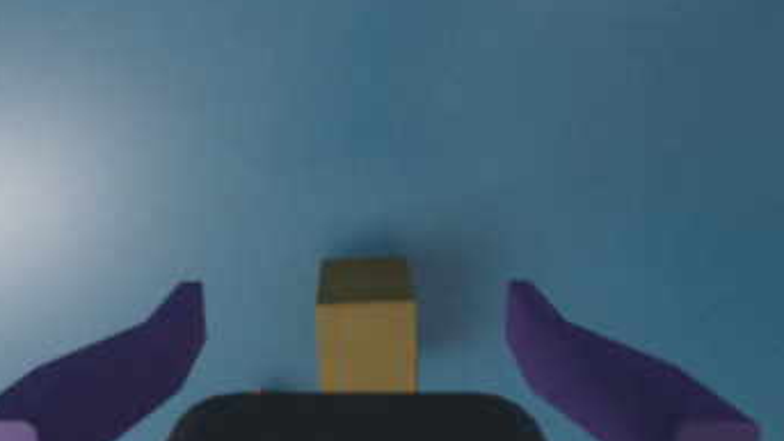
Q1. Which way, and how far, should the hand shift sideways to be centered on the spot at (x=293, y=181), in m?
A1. 0.030 m left

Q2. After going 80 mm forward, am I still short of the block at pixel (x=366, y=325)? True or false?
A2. False

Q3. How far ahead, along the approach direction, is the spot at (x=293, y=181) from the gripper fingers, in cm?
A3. About 11.0 cm

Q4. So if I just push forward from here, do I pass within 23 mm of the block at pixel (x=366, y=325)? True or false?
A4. False

